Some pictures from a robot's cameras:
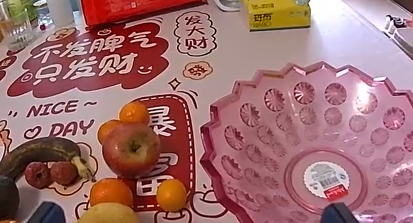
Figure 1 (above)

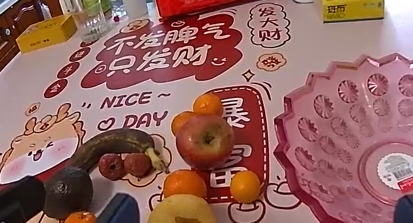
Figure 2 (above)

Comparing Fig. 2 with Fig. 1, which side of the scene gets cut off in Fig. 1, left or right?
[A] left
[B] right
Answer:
A
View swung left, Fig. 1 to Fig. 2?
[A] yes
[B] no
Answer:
A
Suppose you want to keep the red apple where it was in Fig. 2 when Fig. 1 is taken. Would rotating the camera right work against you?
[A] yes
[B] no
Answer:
A
